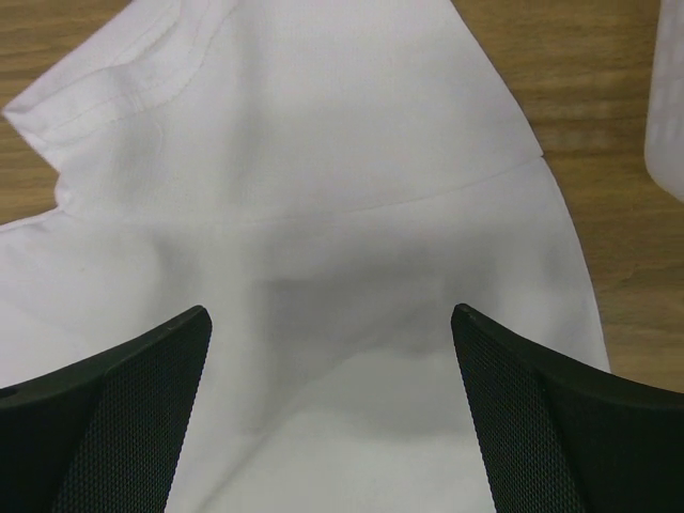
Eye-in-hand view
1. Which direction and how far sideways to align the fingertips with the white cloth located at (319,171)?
For the white cloth located at (319,171): 4 mm left.
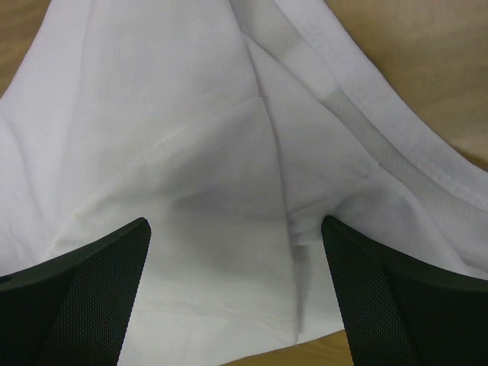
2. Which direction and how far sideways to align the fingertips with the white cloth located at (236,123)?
For the white cloth: 2 mm right.
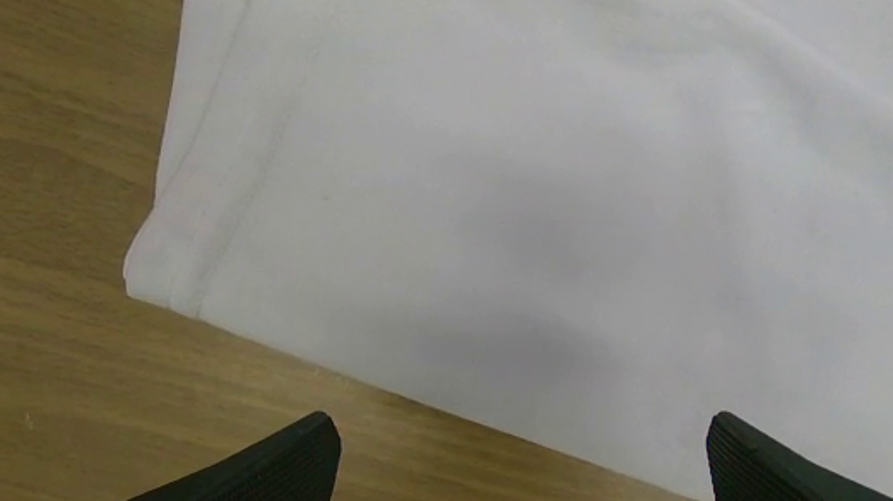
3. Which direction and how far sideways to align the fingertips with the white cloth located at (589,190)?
For the white cloth: 18 mm right.
